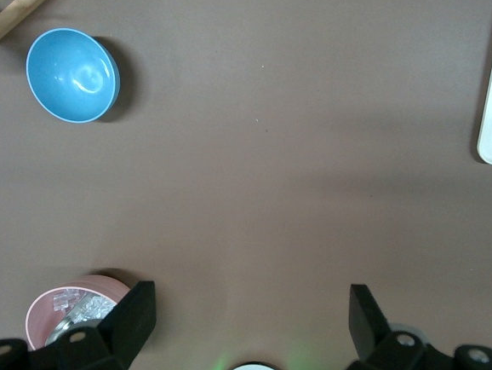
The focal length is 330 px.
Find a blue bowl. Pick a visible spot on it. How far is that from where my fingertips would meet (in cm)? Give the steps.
Where the fingertips would meet: at (253, 301), depth: about 16.4 cm
Blue bowl: at (73, 78), depth: about 52.8 cm
Ahead = object depth - fingertip depth = 52.8 - 16.4 = 36.4 cm
Right of the fingertips: about -31.3 cm
Down from the fingertips: about -22.0 cm
Distance = sqrt(ahead^2 + right^2 + down^2) = sqrt(36.4^2 + (-31.3)^2 + (-22.0)^2) = 52.8 cm
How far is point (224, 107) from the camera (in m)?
0.55
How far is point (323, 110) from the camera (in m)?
0.55
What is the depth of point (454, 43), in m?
0.51
